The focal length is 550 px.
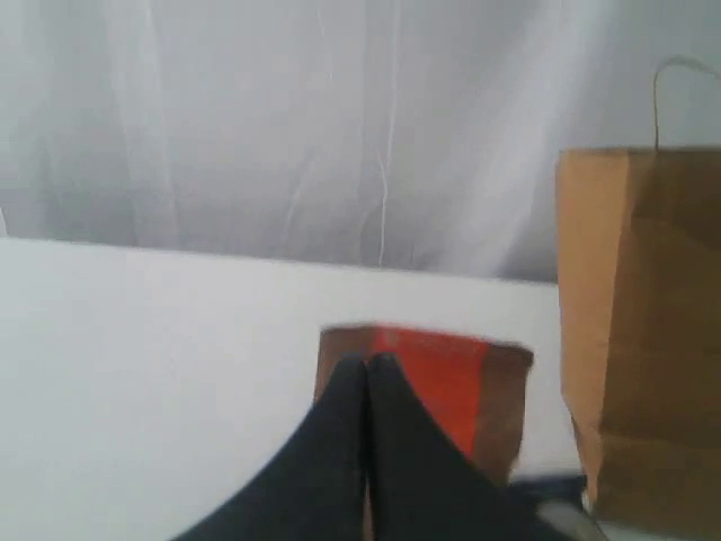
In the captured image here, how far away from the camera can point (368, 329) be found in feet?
1.04

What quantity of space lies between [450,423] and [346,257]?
20.59 inches

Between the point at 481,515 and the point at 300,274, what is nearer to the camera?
the point at 481,515

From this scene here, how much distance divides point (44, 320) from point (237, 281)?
0.22 m

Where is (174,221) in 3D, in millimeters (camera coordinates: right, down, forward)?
(-276, -36, 826)

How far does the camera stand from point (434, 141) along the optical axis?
0.77 m

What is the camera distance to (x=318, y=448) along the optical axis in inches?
3.14

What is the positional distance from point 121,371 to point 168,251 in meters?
0.34

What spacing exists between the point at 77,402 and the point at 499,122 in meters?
0.59

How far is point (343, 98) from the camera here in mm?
747

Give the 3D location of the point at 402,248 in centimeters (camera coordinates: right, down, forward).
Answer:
(6.5, 0.4, 82.6)

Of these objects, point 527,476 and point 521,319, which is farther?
point 521,319

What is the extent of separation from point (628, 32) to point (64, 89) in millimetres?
744

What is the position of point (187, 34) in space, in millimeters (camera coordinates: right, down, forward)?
(-223, -274, 724)

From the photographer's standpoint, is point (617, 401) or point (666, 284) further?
point (617, 401)

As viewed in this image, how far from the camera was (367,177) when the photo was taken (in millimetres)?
788

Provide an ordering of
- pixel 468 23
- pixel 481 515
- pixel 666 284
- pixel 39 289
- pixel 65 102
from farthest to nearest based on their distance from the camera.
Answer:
pixel 65 102
pixel 468 23
pixel 39 289
pixel 666 284
pixel 481 515

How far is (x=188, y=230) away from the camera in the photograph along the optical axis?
0.83 metres

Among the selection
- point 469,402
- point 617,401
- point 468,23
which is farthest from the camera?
point 468,23

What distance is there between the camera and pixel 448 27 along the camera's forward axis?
709 mm

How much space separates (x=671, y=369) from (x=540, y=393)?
199mm

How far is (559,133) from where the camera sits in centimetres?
75.6

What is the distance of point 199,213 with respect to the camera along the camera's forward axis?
82.0 cm
